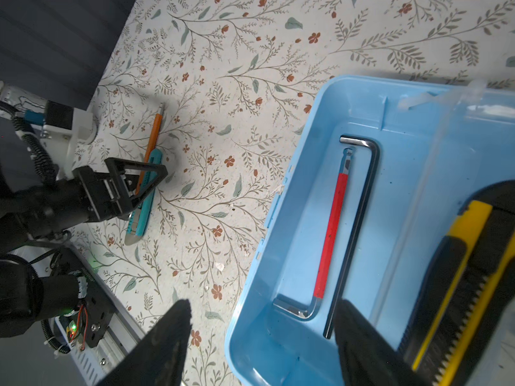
I need to move sideways to line up with the black hex key seen at 361,206, and the move is 11cm right.
The separation between the fingertips and the red-sleeved hex key seen at 331,234 measures 16cm.
The forward offset of the black hex key seen at 361,206 from the gripper's fingertips along the gripper's axis is 13cm.
The TCP must translate sideways to align with the yellow-and-black utility knife seen at 477,284, by 12cm right.
